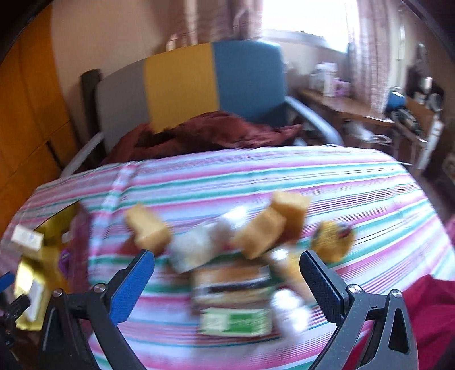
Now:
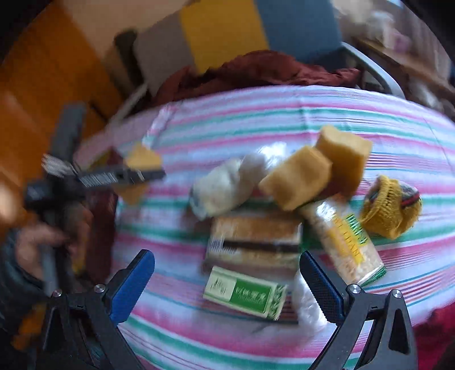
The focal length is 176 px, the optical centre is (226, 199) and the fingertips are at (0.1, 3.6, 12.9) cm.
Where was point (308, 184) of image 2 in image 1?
[269, 236]
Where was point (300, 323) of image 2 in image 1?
[283, 336]
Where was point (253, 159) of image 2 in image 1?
[224, 222]
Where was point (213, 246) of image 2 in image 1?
[197, 293]
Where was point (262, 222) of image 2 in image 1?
[235, 269]
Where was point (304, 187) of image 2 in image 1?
[266, 239]
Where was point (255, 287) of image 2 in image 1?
[242, 316]
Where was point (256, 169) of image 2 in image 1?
[226, 229]
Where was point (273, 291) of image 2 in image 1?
[255, 316]
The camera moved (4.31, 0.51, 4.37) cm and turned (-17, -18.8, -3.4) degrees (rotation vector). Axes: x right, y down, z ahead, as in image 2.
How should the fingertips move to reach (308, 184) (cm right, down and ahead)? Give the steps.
Match in image 1: (269, 236)
Lens distortion: too large to triangulate
Depth ≈ 14.0 cm
Right of the camera ≈ 7.2 cm
Down from the camera ≈ -1.3 cm
From the fingertips = (right, down, depth) - fingertips = (7.2, -1.3, 14.0) - (0.1, 3.6, 12.9) = (7.1, -4.9, 1.1) cm
Is that point where the fingertips would close? no
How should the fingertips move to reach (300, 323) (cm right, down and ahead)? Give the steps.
Match in image 1: (283, 336)
Lens distortion: too large to triangulate
Depth ≈ 11.2 cm
Right of the camera ≈ 6.3 cm
Down from the camera ≈ 10.5 cm
From the fingertips = (right, down, depth) - fingertips = (6.3, 10.5, 11.2) - (0.1, 3.6, 12.9) = (6.2, 6.9, -1.7) cm
Is that point where the fingertips would close? no
